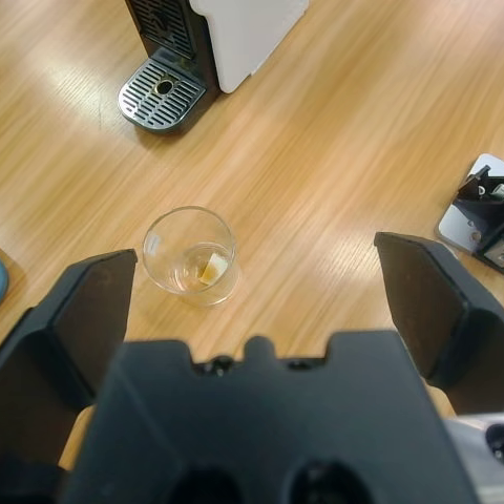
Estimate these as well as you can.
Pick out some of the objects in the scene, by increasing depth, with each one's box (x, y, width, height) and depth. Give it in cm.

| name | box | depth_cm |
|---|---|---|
| black white coffee machine | [119, 0, 190, 132] | 30.2 |
| clear glass cup | [143, 206, 96, 100] | 32.6 |

